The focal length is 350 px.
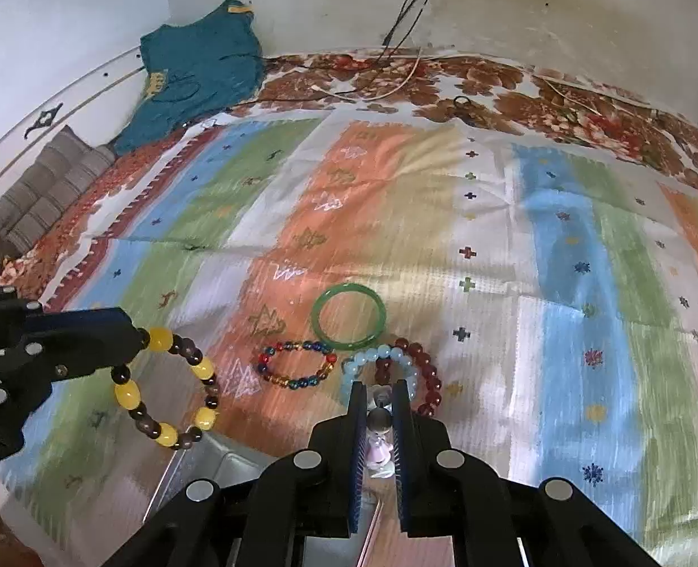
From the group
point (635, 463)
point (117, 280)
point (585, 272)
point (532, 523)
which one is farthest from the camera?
point (117, 280)

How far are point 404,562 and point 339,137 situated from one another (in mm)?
609

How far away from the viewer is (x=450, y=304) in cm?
33.2

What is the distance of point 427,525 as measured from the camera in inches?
2.38

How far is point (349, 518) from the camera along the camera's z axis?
6.3cm

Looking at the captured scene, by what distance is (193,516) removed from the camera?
0.056 metres

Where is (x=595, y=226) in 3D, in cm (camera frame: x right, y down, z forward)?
(34.4, -8.9, 39.7)

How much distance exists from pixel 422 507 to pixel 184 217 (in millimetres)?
517

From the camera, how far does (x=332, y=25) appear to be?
82.3cm

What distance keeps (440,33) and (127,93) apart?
0.950 metres

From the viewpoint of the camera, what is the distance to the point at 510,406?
0.844ft

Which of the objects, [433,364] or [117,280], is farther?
[117,280]

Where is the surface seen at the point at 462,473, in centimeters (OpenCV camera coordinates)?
(2.5, 4.2, 6.6)

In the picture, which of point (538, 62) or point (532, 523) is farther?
point (538, 62)

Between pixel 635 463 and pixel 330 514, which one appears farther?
pixel 635 463

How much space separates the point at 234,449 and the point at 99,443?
182 millimetres

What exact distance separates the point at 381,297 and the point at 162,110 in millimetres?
819

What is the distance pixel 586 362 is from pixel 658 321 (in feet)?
0.465

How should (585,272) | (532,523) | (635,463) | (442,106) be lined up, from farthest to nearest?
(442,106) > (585,272) > (635,463) > (532,523)

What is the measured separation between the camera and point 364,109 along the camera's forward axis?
669mm

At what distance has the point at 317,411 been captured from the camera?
279 mm

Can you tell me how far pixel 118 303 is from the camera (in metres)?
0.382

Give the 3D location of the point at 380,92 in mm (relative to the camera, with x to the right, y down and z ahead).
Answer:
(61, -447, 718)
